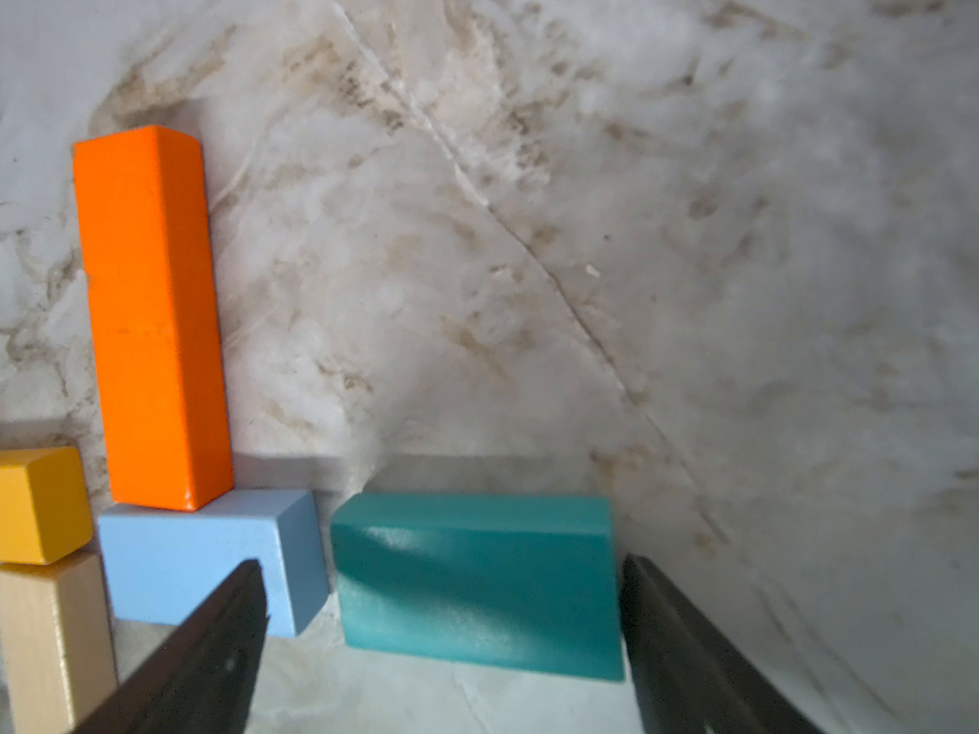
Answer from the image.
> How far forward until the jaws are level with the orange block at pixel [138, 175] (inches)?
approx. 2 inches
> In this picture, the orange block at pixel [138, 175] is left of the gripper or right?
left
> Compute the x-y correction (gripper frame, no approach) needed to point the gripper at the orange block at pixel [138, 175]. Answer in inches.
left: 3 inches; up: 3 inches
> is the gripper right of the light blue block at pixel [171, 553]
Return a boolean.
true
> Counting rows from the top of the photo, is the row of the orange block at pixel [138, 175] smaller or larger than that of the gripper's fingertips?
smaller
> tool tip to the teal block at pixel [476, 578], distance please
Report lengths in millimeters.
approx. 7 millimeters
